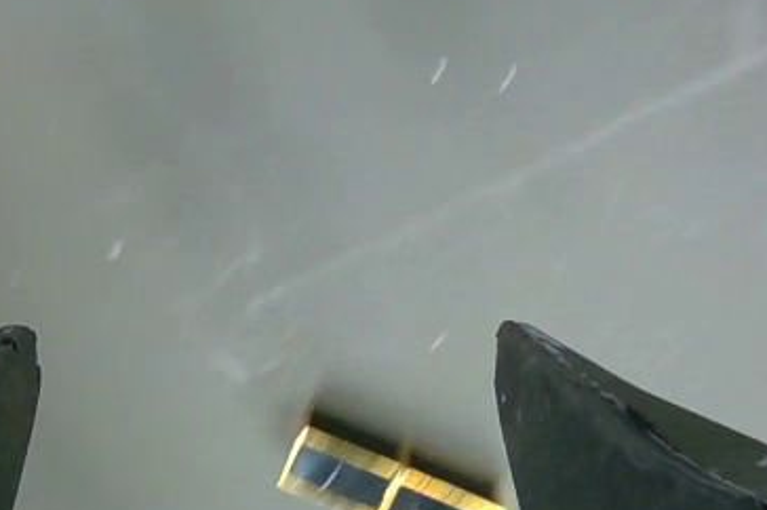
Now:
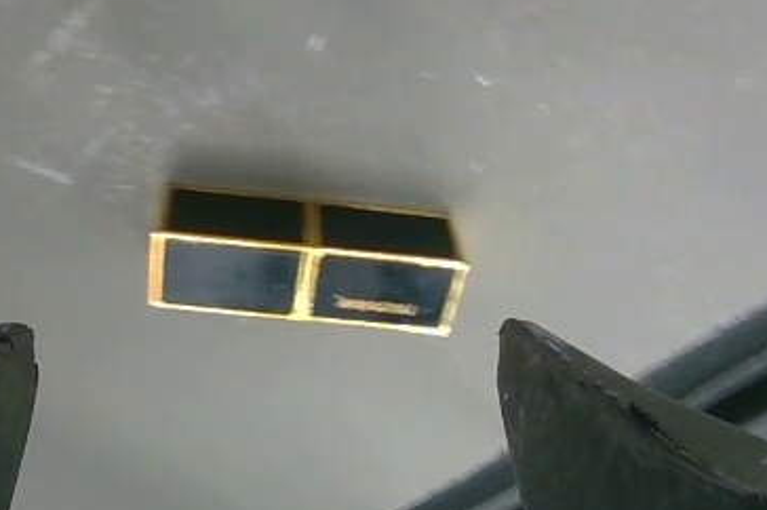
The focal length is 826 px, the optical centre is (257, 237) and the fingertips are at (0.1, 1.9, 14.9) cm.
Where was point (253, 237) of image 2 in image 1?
[361, 458]
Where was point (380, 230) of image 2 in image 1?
[449, 479]
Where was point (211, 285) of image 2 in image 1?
[323, 485]
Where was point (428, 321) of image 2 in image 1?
out of view
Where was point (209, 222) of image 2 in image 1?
[333, 440]
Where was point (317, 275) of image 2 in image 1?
[396, 496]
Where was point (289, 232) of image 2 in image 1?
[386, 461]
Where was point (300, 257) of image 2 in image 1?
[388, 483]
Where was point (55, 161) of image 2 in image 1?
[240, 366]
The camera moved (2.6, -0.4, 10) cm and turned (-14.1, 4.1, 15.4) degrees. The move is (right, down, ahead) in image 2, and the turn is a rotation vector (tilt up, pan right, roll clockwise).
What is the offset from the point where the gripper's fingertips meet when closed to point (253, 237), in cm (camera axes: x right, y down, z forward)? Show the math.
In image 1: (361, 458)
Lens distortion: small
With the camera's turn undone = (361, 458) rotated by (14.1, -4.1, -15.4) degrees = (326, 225)
Shift in x = 326 - 253 = 73 px
Pixels from centre = 326 - 257 = 69 px
Depth = (focal length * move right - pixels from centre * move ahead) / shift = (826 * 2.6 - 69 * 10) / 73 = (2147.6 - 690) / 73 = 1457.6 / 73 = 20.0 cm
Right of the camera = (x - centre x) * depth / focal length = (253 - 257) * 20.0 / 826 = -0.1 cm
Down from the camera = (y - centre y) * depth / focal length = (237 - 237) * 20.0 / 826 = 0.0 cm
Offset = (right, down, depth) - fingertips = (-0.1, 0.0, 20.0) - (0.1, 1.9, 14.9) = (-0.2, -1.9, 5.1) cm
Would the fingertips close on that exact spot? no
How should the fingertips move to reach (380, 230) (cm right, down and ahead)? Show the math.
In image 1: (449, 479)
Lens distortion: small
With the camera's turn undone = (449, 479) rotated by (14.1, -4.1, -15.4) degrees = (411, 221)
Shift in x = 411 - 380 = 31 px
Pixels from centre = 411 - 257 = 154 px
Depth = (focal length * move right - pixels from centre * move ahead) / shift = (826 * 2.6 - 154 * 10) / 31 = (2147.6 - 1540) / 31 = 607.6 / 31 = 19.6 cm
Right of the camera = (x - centre x) * depth / focal length = (380 - 257) * 19.6 / 826 = 2.9 cm
Down from the camera = (y - centre y) * depth / focal length = (230 - 237) * 19.6 / 826 = -0.2 cm
Offset = (right, down, depth) - fingertips = (2.9, -0.2, 19.6) - (0.1, 1.9, 14.9) = (2.8, -2.1, 4.7) cm
Would the fingertips close on that exact spot? no
